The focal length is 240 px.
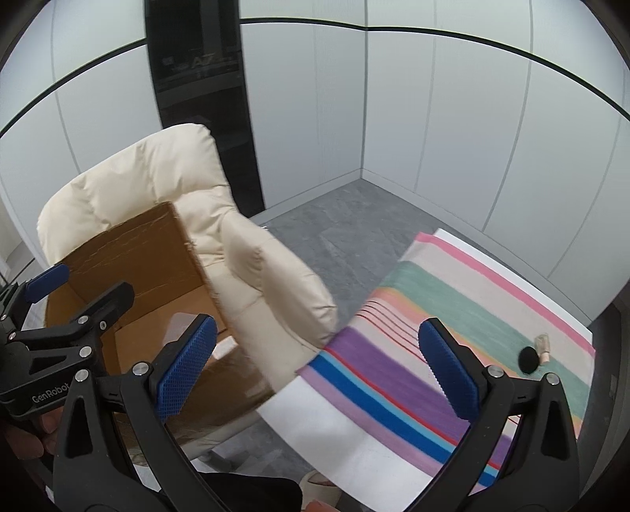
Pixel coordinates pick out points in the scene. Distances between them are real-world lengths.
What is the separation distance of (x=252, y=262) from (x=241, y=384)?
24.3 centimetres

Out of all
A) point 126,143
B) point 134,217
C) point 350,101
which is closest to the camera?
point 134,217

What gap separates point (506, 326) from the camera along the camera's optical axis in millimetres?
336

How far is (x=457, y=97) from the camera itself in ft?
2.713

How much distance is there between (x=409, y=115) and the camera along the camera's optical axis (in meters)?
1.097

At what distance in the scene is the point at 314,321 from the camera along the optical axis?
0.354 m

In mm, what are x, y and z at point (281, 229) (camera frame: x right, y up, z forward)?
(-185, 98, 1269)

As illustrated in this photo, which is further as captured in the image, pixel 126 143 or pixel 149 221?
pixel 126 143

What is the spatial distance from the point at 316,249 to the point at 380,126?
0.839 metres

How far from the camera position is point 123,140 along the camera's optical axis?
1.985ft

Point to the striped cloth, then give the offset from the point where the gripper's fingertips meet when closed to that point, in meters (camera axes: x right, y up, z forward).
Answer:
[452, 315], offset (0.240, -0.083, 0.241)

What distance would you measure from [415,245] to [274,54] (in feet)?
3.131

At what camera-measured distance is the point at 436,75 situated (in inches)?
32.98

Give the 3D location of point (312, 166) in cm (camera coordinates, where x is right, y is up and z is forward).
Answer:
(-2.5, 45.8, 130.3)

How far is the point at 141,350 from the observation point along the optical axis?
0.356 metres

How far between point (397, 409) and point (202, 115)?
3.471ft

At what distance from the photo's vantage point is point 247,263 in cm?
44.7

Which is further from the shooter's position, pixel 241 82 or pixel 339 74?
pixel 339 74

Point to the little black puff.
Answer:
(528, 360)
